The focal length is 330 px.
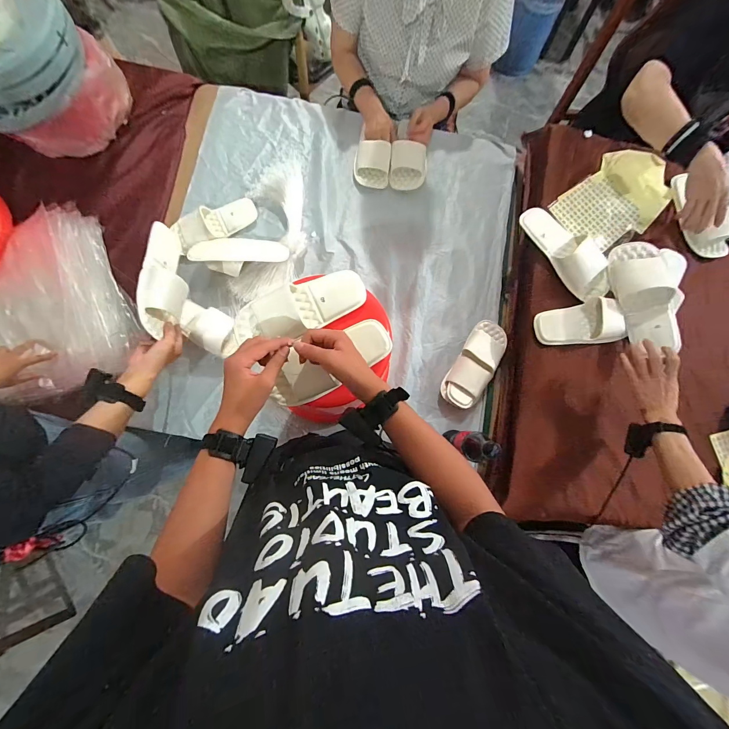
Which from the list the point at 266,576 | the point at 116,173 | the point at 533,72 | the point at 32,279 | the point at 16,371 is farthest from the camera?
the point at 533,72

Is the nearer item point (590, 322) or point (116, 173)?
point (590, 322)

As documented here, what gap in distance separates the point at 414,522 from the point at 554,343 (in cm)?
61.4

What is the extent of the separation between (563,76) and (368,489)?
8.134 ft

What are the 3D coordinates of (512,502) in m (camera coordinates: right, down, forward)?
(0.338, 0.317, 0.748)

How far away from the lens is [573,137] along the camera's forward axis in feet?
2.897

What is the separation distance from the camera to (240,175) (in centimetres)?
91.3

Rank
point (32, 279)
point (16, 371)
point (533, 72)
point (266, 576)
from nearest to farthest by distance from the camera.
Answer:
1. point (266, 576)
2. point (16, 371)
3. point (32, 279)
4. point (533, 72)

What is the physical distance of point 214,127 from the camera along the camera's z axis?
93.3cm

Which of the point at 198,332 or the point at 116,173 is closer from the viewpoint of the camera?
the point at 198,332

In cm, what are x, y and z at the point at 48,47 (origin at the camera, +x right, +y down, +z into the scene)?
(-65.9, -65.9, 70.0)

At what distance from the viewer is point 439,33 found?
83.9cm

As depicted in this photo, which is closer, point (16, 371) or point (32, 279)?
point (16, 371)

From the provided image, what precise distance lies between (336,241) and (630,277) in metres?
0.709

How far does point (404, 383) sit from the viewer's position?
840 millimetres

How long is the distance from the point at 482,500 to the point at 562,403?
1.554 ft

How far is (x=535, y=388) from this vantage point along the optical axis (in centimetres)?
79.1

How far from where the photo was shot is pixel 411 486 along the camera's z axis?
42.6cm

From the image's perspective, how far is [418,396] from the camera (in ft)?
2.763

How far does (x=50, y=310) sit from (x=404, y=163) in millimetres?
959

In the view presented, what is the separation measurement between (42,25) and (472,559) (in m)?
1.216

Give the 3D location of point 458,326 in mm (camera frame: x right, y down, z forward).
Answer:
(247, -97, 871)

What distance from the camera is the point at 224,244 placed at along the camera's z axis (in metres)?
0.833
